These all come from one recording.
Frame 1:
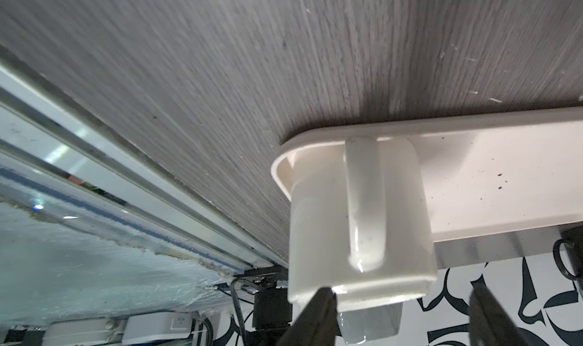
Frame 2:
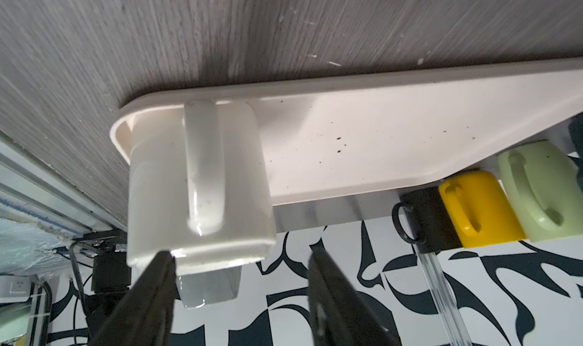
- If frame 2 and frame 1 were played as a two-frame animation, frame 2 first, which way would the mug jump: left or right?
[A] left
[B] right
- [B] right
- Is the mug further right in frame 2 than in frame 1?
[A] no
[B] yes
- [A] no
